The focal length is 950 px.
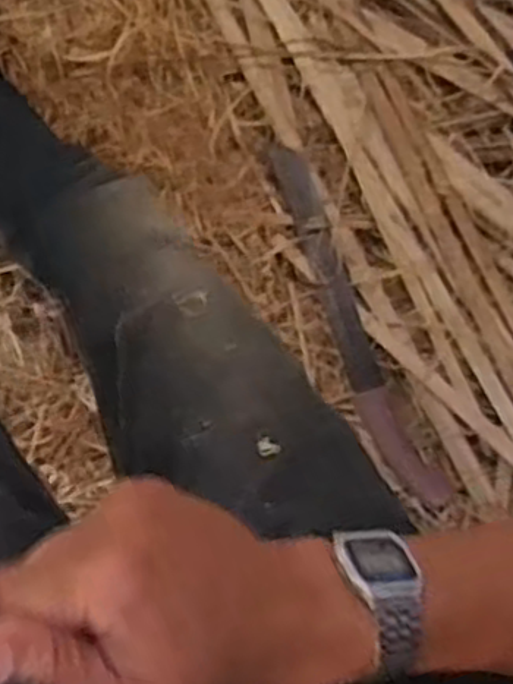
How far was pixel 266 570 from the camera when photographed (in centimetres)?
36.8

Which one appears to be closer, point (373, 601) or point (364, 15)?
point (373, 601)

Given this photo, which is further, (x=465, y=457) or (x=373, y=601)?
(x=465, y=457)

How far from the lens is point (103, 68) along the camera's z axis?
101.6cm

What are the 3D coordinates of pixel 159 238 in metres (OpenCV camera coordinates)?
(-0.076, -0.081, 0.729)

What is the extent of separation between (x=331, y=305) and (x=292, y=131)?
20.5 cm

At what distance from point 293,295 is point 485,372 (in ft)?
0.686

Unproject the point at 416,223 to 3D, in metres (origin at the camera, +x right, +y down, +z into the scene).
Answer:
(0.170, -0.128, 1.031)

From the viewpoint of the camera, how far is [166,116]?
1.027 m

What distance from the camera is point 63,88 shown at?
102.1 centimetres

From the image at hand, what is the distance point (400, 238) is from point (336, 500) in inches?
18.25

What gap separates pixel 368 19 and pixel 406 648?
34.81 inches

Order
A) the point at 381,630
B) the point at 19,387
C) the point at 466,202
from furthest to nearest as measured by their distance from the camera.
the point at 466,202
the point at 19,387
the point at 381,630

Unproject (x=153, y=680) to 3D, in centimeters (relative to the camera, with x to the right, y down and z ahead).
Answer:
(-3.6, 11.8, 33.2)

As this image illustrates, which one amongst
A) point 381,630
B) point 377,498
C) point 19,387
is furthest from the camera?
point 19,387

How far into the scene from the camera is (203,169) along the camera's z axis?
102.1cm

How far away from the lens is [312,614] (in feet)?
1.216

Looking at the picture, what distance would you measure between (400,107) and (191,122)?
23.6 centimetres

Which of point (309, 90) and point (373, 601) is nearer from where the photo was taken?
point (373, 601)

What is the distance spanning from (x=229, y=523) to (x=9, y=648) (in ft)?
0.351

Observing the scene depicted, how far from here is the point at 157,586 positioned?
0.332m

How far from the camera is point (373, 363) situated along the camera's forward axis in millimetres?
979

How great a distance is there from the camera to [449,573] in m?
0.401
